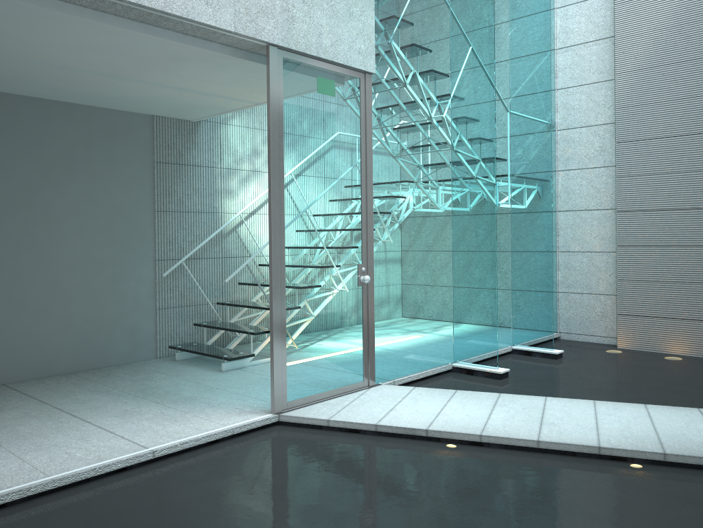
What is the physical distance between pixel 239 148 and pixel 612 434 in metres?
3.96

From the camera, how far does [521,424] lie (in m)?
3.14

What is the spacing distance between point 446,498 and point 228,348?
275 cm

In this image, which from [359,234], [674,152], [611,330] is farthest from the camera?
[611,330]

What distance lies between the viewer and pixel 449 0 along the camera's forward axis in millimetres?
4674

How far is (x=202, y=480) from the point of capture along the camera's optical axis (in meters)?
2.62

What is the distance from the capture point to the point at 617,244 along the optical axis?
18.1ft

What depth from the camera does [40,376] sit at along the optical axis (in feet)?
14.3

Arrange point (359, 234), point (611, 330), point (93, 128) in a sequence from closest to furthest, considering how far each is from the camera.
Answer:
point (359, 234), point (93, 128), point (611, 330)

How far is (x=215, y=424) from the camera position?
3208 mm

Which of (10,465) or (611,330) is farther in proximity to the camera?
(611,330)

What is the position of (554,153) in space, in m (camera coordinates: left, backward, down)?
(-2.02, -6.05, -0.89)

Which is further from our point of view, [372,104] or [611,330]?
[611,330]

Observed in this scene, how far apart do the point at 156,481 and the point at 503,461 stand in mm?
1545

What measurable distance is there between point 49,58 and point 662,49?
15.7ft

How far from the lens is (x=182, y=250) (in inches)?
205

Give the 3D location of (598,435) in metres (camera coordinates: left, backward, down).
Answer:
(-1.20, -2.96, 0.93)

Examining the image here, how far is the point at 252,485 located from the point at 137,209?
298 cm

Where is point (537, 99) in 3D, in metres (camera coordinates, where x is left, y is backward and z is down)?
(-1.59, -5.20, -1.22)

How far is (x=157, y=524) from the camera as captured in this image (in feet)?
7.27

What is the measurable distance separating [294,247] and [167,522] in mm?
1646

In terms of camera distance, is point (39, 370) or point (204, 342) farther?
point (204, 342)

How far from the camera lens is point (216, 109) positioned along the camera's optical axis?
15.8ft
